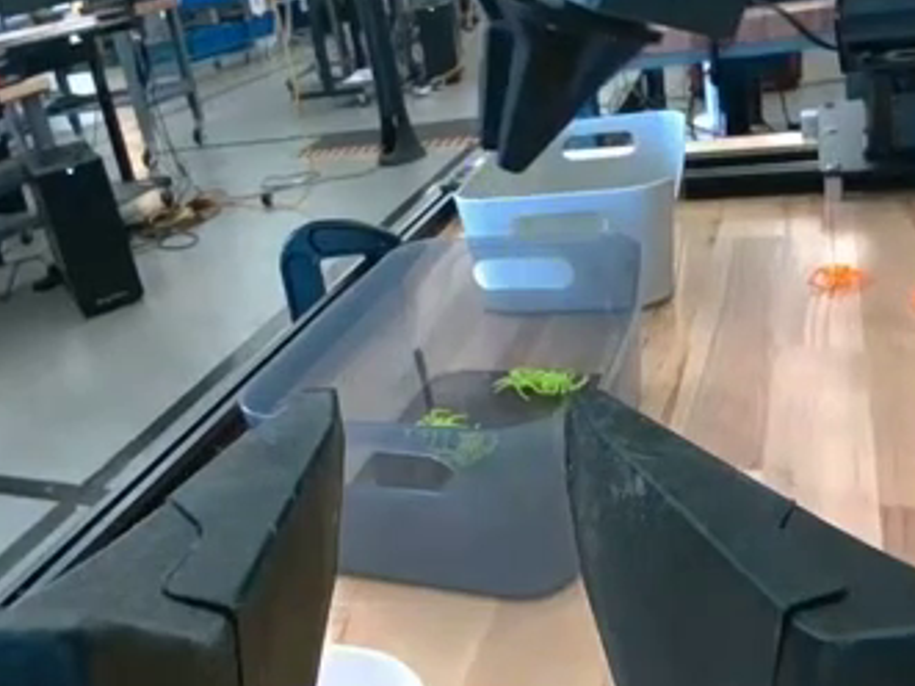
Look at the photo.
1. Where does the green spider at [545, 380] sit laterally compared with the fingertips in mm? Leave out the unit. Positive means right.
77
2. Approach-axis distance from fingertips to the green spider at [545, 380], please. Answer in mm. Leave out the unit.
343
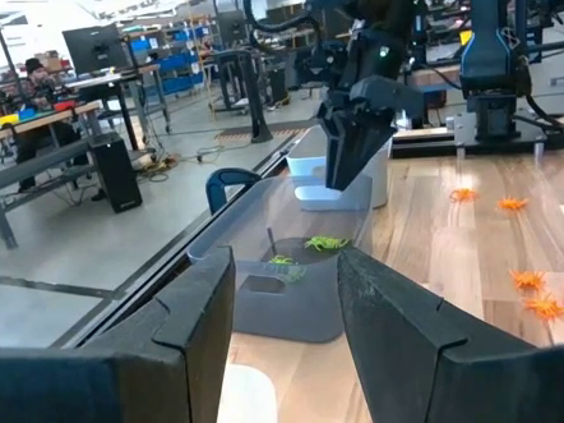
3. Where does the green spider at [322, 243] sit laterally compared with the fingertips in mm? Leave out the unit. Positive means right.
70
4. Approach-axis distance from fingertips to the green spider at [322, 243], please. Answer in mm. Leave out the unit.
342
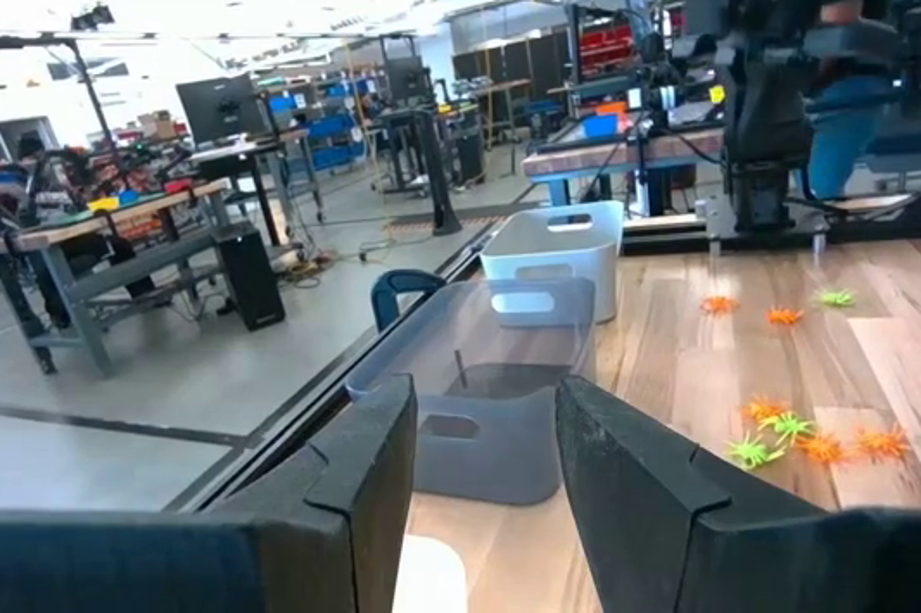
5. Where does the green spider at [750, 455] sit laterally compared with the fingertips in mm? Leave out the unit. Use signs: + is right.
182
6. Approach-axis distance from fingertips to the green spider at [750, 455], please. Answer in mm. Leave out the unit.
199
